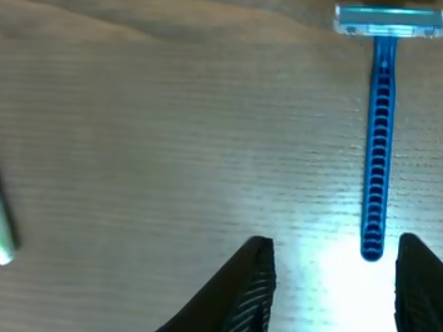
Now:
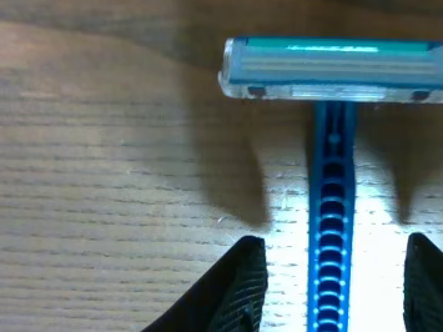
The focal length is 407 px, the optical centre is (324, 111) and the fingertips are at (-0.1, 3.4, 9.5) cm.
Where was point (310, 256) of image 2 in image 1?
[368, 132]
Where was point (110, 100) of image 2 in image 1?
[266, 43]
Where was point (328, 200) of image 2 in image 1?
[381, 97]
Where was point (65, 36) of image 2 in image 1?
[246, 10]
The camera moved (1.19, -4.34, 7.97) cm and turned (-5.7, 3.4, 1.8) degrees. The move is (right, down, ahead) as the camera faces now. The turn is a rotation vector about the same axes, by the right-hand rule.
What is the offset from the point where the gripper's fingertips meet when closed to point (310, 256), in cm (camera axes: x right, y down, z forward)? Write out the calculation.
Same point in image 1: (368, 132)
Lens distortion: small
Without the rotation = (368, 132) rotated by (5.7, -3.4, -1.8) degrees = (344, 90)
Shift in y = 90 - 256 = -166 px
Pixels from centre = 90 - 111 = -21 px
Depth = (focal length · move down - pixels from centre · move ahead) / shift = (407 · (-4.34) - (-21) · 7.97) / (-166) = (-1766.38 - (-167.37)) / (-166) = -1599.01 / (-166) = 9.6 cm
Right of the camera = (x - centre x) · depth / focal length = (310 - 324) · 9.6 / 407 = -0.3 cm
Down from the camera = (y - centre y) · depth / focal length = (256 - 111) · 9.6 / 407 = 3.4 cm
Offset = (right, down, depth) - fingertips = (-0.3, 3.4, 9.6) - (-0.1, 3.4, 9.5) = (-0.2, 0.0, 0.1) cm
Between the fingers? yes
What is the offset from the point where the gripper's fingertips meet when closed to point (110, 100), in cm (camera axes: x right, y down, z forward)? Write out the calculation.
Same point in image 1: (266, 43)
Lens distortion: small
Without the rotation = (266, 43) rotated by (5.7, -3.4, -1.8) degrees = (237, 2)
Shift in x = 237 - 110 = 127 px
Pixels from centre = 237 - 324 = -87 px
Depth = (focal length · move right - pixels from centre · move ahead) / shift = (407 · 1.19 - (-87) · 7.97) / 127 = (484.33 - (-693.39)) / 127 = 1177.72 / 127 = 9.3 cm
Right of the camera = (x - centre x) · depth / focal length = (110 - 324) · 9.3 / 407 = -4.9 cm
Down from the camera = (y - centre y) · depth / focal length = (100 - 111) · 9.3 / 407 = -0.3 cm
Offset = (right, down, depth) - fingertips = (-4.9, -0.3, 9.3) - (-0.1, 3.4, 9.5) = (-4.8, -3.7, -0.2) cm
Between the fingers? no
